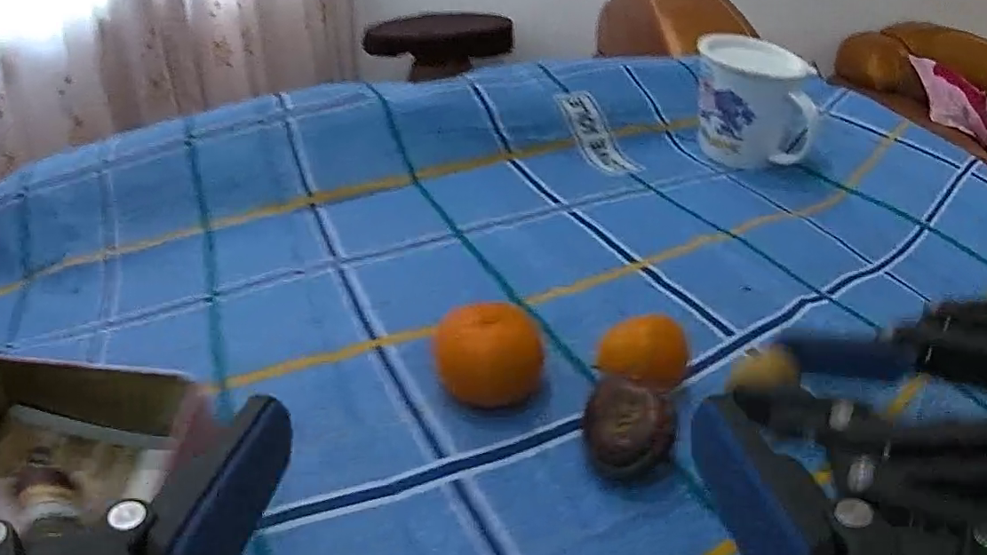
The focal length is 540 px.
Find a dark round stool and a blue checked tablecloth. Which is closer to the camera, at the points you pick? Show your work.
Dark round stool: at (436, 36), depth ≈ 190.8 cm
Blue checked tablecloth: at (414, 250), depth ≈ 32.1 cm
Depths: 32.1 < 190.8
Closer: blue checked tablecloth
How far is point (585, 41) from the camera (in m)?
2.366
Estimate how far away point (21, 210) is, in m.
0.306
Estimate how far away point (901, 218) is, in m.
0.330
